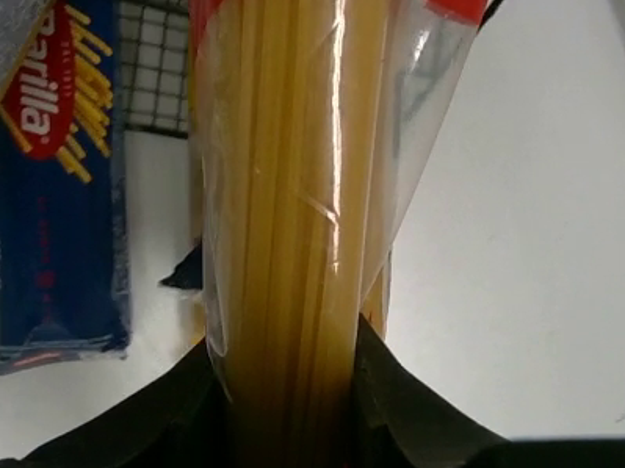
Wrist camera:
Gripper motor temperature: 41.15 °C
> Depth estimate for the dark-blue box at (55, 183), please. I need it in cm. Just the number.
28.2
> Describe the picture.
A black gripper holds a clear bag of long yellow pasta above a white surface, with a dark-blue Barilla box and a black wire grid on the left.
> Which one's nearer, the spot at (50, 77) or the spot at (323, 147)?
spot at (323, 147)
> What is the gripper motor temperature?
The gripper motor temperature is 41.15 °C.
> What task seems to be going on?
Picking up a bag of pasta
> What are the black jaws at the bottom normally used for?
Gripping and holding objects
> Can you measure the spot at (487, 352) to the dark-blue box at (55, 183), in cm? Just the number.
29.3
